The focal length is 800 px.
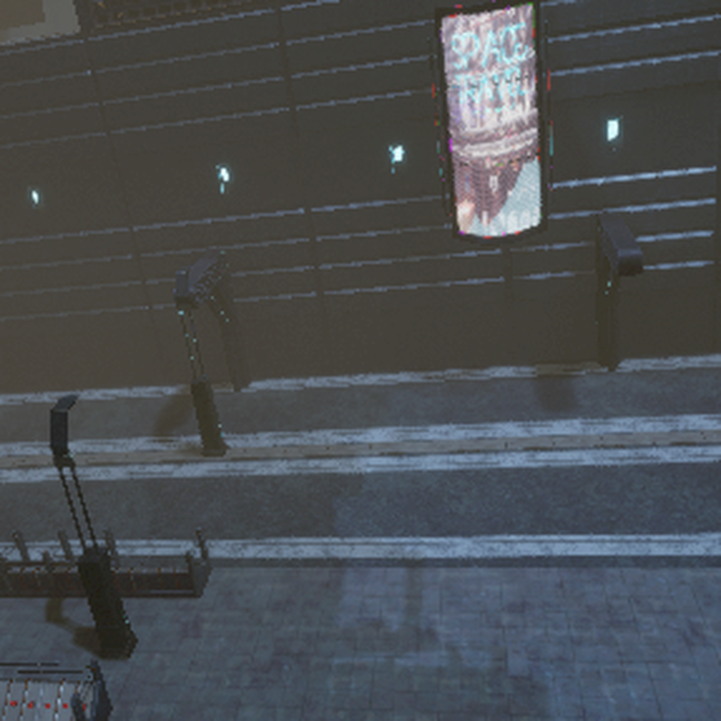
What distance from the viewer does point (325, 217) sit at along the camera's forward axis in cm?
2498

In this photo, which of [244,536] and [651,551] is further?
[244,536]

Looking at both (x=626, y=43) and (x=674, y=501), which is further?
(x=626, y=43)

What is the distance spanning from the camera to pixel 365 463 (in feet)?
74.0

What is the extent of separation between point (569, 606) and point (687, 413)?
27.6ft

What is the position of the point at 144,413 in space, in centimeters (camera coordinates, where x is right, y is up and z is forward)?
(-739, -171, 2676)

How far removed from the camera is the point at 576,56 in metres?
22.2

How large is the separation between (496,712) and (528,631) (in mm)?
2045

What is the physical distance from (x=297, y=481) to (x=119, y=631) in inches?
269

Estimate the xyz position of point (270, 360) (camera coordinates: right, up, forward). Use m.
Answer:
(-3.25, 0.08, 27.71)

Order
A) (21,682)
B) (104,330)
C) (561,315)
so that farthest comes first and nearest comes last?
(104,330) > (561,315) > (21,682)

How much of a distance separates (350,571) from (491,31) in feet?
48.9

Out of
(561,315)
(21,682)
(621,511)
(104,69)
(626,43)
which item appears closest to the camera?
(21,682)

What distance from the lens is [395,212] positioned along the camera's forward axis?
2469 cm

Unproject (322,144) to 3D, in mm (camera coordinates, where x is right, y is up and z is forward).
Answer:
(-1246, 6666, 24165)

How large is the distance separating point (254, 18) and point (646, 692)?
755 inches

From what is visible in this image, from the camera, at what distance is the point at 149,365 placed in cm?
2831

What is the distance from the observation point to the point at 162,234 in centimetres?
2579

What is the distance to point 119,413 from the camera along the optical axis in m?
27.0

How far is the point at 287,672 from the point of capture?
53.2ft

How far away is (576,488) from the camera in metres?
20.5

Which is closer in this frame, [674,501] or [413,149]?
[674,501]

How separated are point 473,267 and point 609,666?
42.4ft
